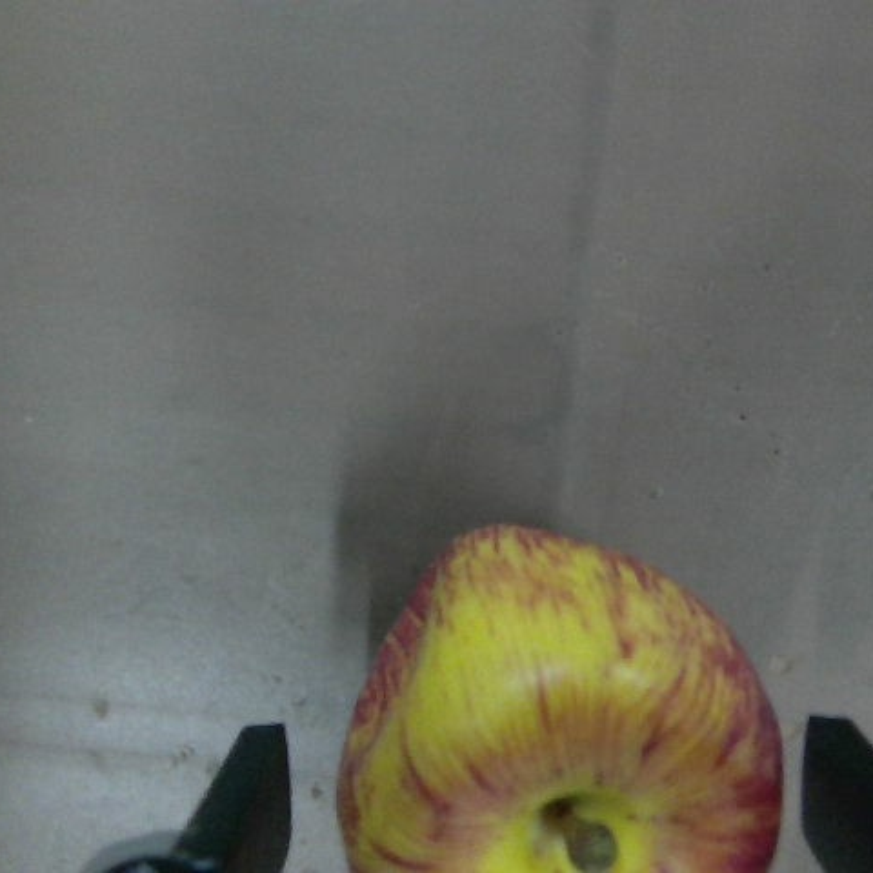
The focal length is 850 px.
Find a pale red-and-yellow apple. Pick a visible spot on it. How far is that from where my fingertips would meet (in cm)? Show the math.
Where the fingertips would meet: at (541, 743), depth ≈ 16.0 cm
Pale red-and-yellow apple: at (561, 717), depth ≈ 10.6 cm
Ahead = object depth - fingertip depth = 10.6 - 16.0 = -5.4 cm
Right of the fingertips ≈ -0.2 cm
Down from the fingertips ≈ -2.3 cm
Total distance = sqrt(ahead^2 + right^2 + down^2) = sqrt((-5.4)^2 + (-0.2)^2 + (-2.3)^2) = 5.9 cm
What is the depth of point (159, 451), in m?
0.167
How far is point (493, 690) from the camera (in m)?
0.107
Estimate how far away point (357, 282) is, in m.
0.166
